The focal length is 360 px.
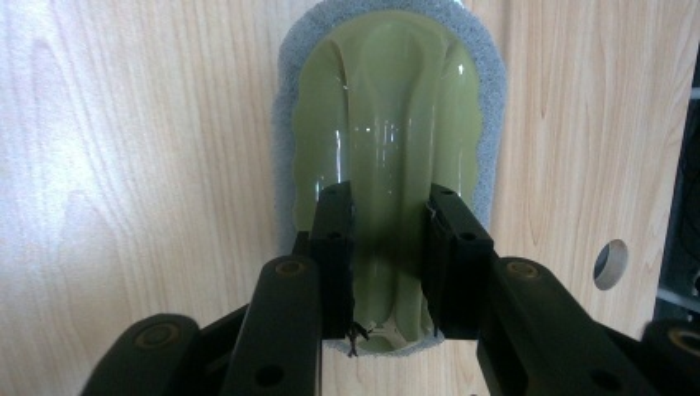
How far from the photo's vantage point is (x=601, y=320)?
13.79 inches

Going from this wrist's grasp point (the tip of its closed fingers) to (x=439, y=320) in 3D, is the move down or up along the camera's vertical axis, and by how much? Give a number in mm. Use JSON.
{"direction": "down", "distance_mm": 22}

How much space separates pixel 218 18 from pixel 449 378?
283mm

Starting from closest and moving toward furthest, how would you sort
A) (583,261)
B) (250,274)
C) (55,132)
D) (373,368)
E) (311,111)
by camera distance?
(311,111) → (55,132) → (250,274) → (373,368) → (583,261)

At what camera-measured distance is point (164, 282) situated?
17.5 centimetres

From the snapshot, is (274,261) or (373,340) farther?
(373,340)

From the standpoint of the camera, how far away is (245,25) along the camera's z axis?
16.7 centimetres

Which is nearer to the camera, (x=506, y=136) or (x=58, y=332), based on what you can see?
(x=58, y=332)

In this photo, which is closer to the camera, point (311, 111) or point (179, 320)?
point (179, 320)

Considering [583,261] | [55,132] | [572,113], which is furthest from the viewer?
[583,261]

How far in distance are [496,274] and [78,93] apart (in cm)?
17.0

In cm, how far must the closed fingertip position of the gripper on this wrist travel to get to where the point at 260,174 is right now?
9.2

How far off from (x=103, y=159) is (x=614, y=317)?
0.45 metres

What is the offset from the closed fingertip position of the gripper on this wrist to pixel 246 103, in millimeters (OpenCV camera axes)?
(-59, -53, 62)

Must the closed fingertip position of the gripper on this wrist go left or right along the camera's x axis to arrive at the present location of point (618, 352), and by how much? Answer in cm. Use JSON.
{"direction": "right", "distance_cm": 3.0}

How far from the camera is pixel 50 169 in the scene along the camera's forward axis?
0.15 meters

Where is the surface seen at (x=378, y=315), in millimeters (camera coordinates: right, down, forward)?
(8, 33, 100)

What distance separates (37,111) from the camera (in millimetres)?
142

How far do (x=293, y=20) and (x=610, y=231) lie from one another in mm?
327

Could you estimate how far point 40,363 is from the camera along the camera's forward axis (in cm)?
16.1

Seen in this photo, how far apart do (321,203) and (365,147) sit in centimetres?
1.9

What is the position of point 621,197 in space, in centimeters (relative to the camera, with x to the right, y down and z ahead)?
(24.6, 0.0, 32.1)

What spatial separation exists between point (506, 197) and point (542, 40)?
0.363ft

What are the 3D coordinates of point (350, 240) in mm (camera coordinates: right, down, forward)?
(0, 10, 82)

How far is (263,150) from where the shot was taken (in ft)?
0.60

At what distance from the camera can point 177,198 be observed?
17.0 centimetres

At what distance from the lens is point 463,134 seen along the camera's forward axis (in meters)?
0.11
